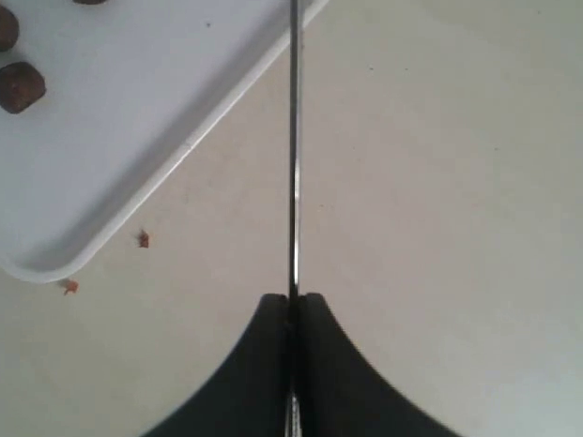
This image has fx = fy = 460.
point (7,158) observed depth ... 25.5 cm
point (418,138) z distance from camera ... 27.6 cm
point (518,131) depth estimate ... 28.1 cm
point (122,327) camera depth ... 26.9 cm
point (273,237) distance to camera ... 27.3 cm
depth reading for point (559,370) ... 29.2 cm
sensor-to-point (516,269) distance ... 28.6 cm
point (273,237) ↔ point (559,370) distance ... 19.5 cm
